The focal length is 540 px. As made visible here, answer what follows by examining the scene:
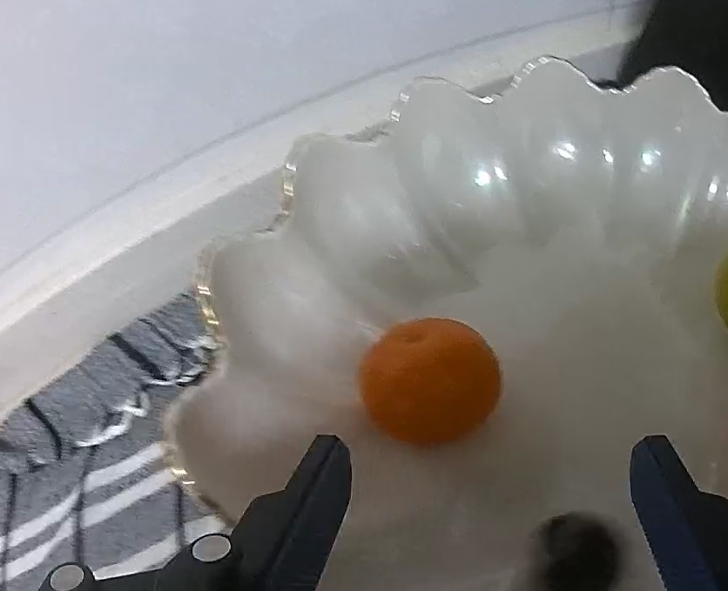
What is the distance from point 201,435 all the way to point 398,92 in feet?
0.679

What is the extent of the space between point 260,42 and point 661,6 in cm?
21.6

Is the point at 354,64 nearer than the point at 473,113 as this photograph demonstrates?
No

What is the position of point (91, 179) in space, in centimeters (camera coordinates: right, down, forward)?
(-13.6, -5.5, 23.4)

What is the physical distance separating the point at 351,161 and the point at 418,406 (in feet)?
0.343

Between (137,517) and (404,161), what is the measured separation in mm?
189

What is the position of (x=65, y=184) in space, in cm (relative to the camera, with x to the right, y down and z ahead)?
(-14.8, -5.3, 22.8)

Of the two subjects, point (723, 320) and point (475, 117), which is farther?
point (475, 117)

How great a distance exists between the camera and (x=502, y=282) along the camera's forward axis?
0.225 metres

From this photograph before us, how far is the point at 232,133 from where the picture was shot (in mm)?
256

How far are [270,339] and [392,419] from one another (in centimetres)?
5.0

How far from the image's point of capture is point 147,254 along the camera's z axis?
253 millimetres

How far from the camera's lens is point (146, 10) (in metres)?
0.196

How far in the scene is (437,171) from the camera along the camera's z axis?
0.229 m

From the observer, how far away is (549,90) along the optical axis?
228 millimetres

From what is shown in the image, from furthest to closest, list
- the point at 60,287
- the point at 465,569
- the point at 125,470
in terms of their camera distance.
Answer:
the point at 60,287, the point at 125,470, the point at 465,569

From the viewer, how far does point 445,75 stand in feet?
0.910

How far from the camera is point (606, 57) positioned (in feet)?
0.967

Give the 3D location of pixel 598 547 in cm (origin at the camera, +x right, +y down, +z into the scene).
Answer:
(7.2, 8.2, 14.6)

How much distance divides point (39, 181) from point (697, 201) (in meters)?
0.312

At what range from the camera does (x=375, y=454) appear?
0.176m

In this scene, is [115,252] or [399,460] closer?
[399,460]

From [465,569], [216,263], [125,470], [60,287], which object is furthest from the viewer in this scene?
[60,287]
